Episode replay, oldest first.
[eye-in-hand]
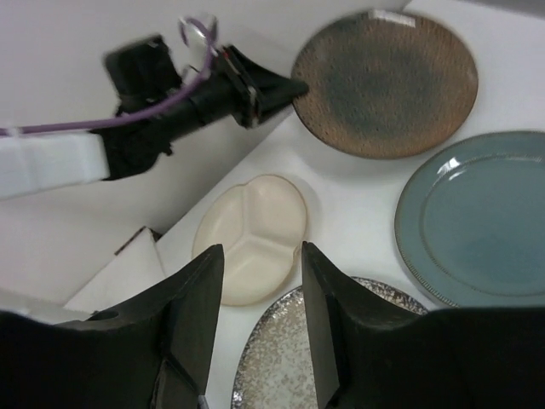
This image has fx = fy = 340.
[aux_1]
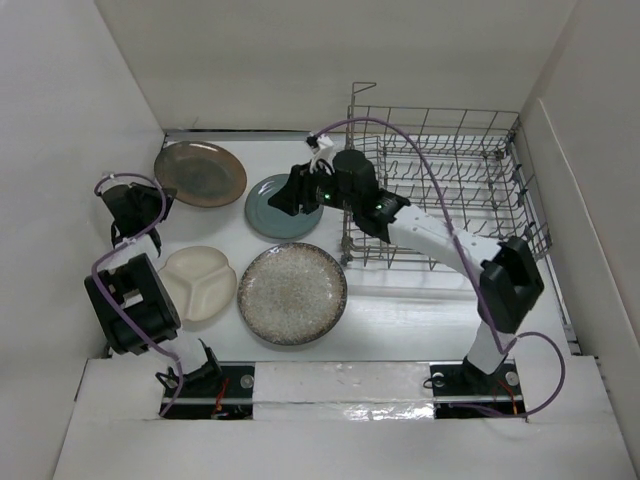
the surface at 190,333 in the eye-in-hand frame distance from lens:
8.8 centimetres
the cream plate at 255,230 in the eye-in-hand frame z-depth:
50.8 centimetres
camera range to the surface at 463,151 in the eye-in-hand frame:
41.2 centimetres
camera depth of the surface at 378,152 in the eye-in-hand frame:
39.6 centimetres
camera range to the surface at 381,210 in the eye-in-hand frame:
44.9 centimetres
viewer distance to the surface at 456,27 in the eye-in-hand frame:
52.4 centimetres
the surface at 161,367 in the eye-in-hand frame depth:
6.7 centimetres
